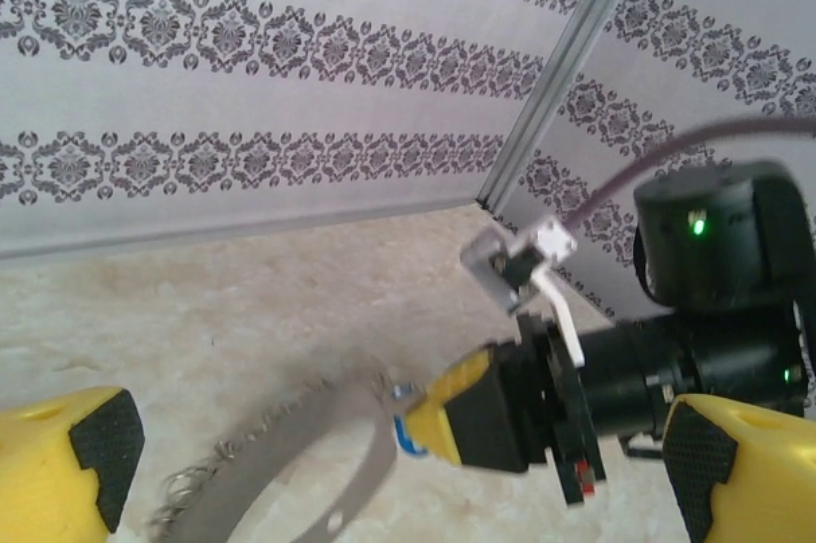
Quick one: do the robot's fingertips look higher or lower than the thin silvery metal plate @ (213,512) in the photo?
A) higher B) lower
A
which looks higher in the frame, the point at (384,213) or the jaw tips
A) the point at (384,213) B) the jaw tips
A
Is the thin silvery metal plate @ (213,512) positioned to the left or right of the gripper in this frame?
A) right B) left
B
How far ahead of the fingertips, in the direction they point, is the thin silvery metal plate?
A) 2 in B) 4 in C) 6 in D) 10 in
C
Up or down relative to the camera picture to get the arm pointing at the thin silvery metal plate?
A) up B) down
B
